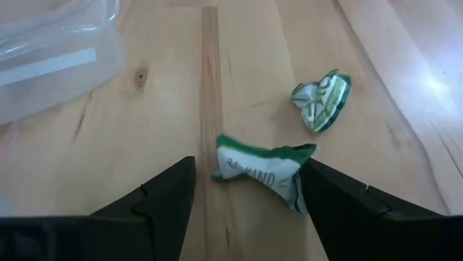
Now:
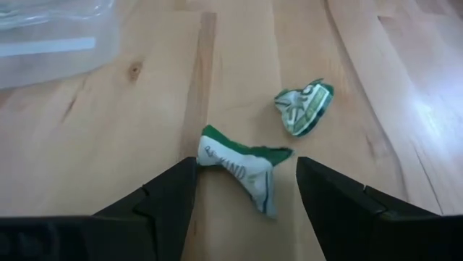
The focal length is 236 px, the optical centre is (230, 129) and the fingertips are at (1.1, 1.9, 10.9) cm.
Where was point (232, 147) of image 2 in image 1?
[253, 153]
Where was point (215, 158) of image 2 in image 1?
[240, 169]
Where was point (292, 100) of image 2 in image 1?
[310, 95]
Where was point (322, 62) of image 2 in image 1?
[333, 52]
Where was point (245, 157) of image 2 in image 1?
[270, 161]
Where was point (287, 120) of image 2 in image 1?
[307, 117]
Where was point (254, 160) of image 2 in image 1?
[281, 163]
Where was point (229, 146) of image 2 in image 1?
[250, 152]
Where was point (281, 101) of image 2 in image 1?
[299, 97]
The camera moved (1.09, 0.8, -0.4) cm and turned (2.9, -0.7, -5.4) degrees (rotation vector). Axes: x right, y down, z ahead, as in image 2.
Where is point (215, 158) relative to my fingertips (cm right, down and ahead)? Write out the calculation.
In image 1: (240, 169)
Lens distortion: small
Corrected for the turn = (240, 169) rotated by (-2.9, 0.7, 5.4) degrees = (239, 182)
Parallax in x = 239 − 215 = 24 px
Pixels from centre = 239 − 230 = 9 px
Depth = (focal length × move right − pixels from centre × move ahead) / parallax = (236 × 1.09 − 9 × (-0.4)) / 24 = (257.24 − (-3.6)) / 24 = 260.84 / 24 = 10.9 cm
Right of the camera = (x − centre x) × depth / focal length = (215 − 230) × 10.9 / 236 = -0.7 cm
Down from the camera = (y − centre y) × depth / focal length = (158 − 129) × 10.9 / 236 = 1.3 cm
From the fingertips = (right, down, depth) − fingertips = (-0.7, 1.3, 10.9) − (1.1, 1.9, 10.9) = (-1.8, -0.6, 0.0) cm
If I closed now, would that point be between the fingertips? yes
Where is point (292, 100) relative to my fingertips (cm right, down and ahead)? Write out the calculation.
In image 1: (310, 95)
Lens distortion: small
Corrected for the turn = (310, 95) rotated by (-2.9, 0.7, 5.4) degrees = (315, 115)
Parallax in x = 315 − 292 = 23 px
Pixels from centre = 315 − 230 = 85 px
Depth = (focal length × move right − pixels from centre × move ahead) / parallax = (236 × 1.09 − 85 × (-0.4)) / 23 = (257.24 − (-34)) / 23 = 291.24 / 23 = 12.7 cm
Right of the camera = (x − centre x) × depth / focal length = (292 − 230) × 12.7 / 236 = 3.3 cm
Down from the camera = (y − centre y) × depth / focal length = (100 − 129) × 12.7 / 236 = -1.6 cm
From the fingertips = (right, down, depth) − fingertips = (3.3, -1.6, 12.7) − (1.1, 1.9, 10.9) = (2.2, -3.5, 1.8) cm
If I closed now, would that point be between the fingertips? no
